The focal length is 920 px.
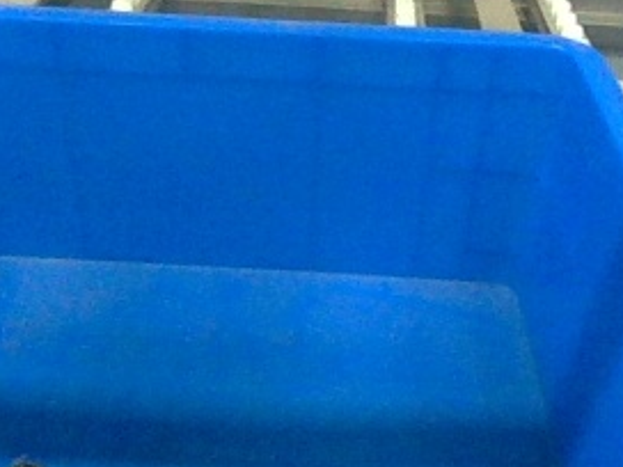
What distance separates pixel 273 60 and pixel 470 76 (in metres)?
0.102

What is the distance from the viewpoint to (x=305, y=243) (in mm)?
550

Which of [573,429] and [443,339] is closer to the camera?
[573,429]

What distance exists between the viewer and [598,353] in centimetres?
40.1

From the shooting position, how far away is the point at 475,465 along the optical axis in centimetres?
45.0

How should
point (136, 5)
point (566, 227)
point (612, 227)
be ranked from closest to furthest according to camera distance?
point (612, 227), point (566, 227), point (136, 5)

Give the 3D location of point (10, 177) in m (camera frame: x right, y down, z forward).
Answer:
(-0.170, -0.030, 0.534)

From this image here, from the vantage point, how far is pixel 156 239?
553mm

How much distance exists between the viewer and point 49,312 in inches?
20.85

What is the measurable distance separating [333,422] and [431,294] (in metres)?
0.117

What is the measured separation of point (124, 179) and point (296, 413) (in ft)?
0.547

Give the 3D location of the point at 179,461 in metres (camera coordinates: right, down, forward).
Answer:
(-0.065, 0.113, 0.450)

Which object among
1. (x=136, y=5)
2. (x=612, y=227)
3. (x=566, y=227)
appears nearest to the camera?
(x=612, y=227)

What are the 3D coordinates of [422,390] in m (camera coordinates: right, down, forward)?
(0.059, 0.085, 0.490)

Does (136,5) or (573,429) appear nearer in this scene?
(573,429)

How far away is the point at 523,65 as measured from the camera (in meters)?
0.482

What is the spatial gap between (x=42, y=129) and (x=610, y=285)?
1.018ft

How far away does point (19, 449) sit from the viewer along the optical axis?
0.453 m

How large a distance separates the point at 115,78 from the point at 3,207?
0.112 meters

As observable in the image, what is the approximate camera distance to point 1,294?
54.0 cm

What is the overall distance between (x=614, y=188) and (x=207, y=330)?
238 mm

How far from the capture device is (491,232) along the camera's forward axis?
538 mm
